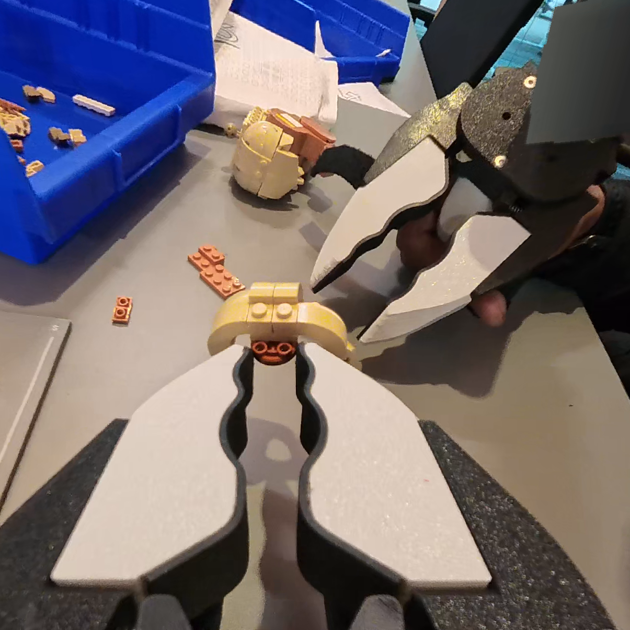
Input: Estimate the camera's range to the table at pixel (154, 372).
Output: I'd estimate 7.8 in.
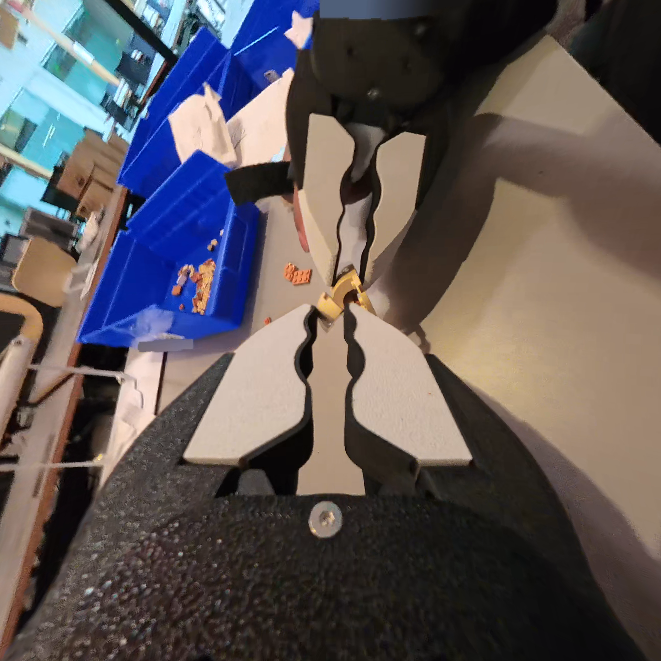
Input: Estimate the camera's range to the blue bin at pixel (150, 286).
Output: I'd estimate 20.4 in.
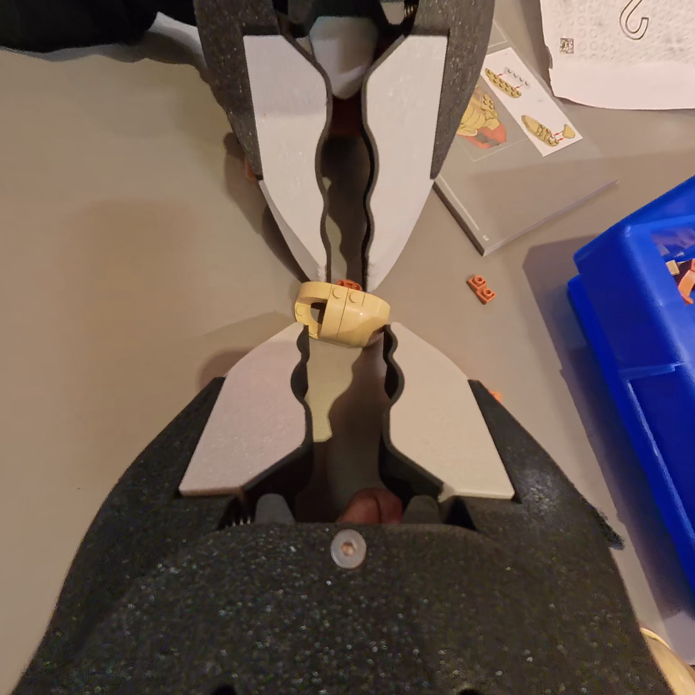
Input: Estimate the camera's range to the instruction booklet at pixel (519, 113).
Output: I'd estimate 7.9 in.
